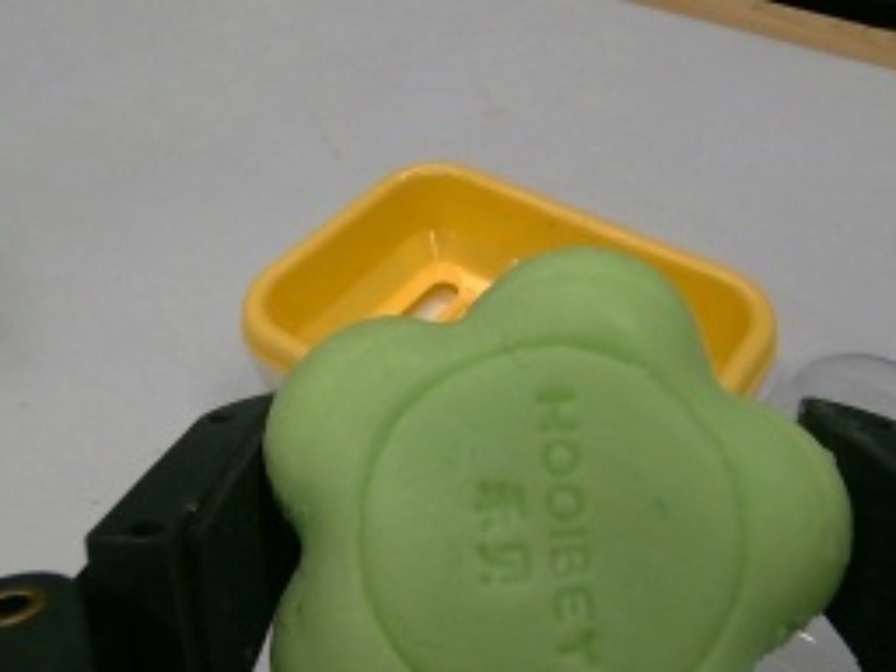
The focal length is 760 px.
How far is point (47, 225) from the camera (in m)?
0.292
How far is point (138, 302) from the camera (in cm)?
26.2
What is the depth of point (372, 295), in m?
0.240
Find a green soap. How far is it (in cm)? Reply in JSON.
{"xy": [572, 516], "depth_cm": 6.8}
